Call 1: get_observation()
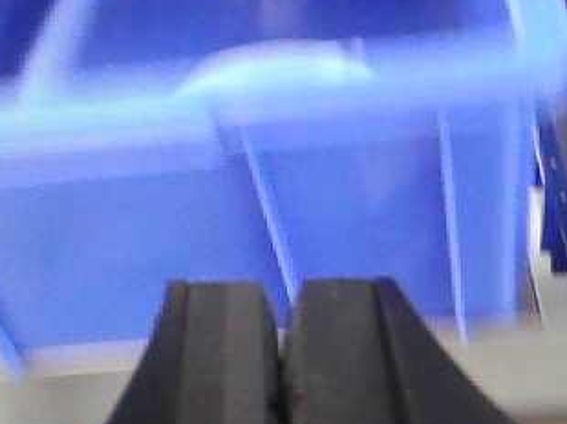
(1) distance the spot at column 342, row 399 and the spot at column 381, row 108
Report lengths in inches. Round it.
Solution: 8 inches
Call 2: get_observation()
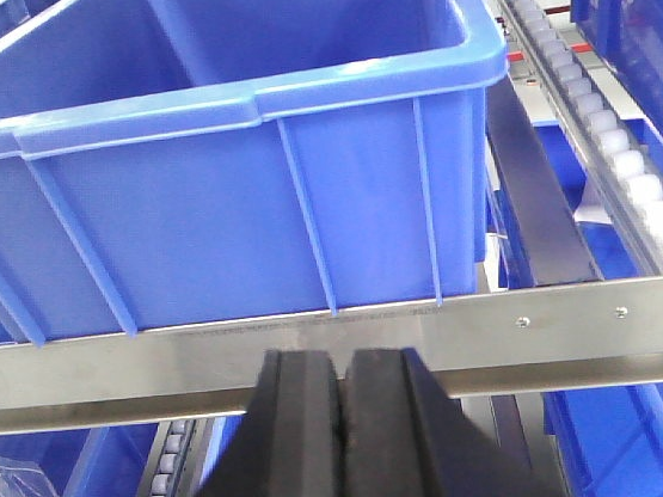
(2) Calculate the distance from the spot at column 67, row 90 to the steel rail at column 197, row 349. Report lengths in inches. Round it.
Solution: 11 inches
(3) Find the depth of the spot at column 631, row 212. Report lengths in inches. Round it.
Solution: 17 inches
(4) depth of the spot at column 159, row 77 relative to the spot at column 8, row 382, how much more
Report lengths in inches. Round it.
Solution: 10 inches
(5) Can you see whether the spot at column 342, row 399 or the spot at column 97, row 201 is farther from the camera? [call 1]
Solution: the spot at column 97, row 201
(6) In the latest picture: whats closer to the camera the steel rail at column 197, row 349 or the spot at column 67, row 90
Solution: the steel rail at column 197, row 349
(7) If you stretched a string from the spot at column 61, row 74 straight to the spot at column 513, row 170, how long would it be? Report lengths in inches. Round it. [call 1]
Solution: 15 inches
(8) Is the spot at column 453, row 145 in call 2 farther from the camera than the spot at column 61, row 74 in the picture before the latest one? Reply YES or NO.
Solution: NO
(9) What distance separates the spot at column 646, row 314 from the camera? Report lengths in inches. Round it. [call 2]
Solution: 14 inches
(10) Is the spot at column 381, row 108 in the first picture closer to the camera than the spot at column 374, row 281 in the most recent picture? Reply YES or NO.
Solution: YES
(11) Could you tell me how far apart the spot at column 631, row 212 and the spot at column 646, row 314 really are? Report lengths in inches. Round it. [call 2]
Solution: 4 inches
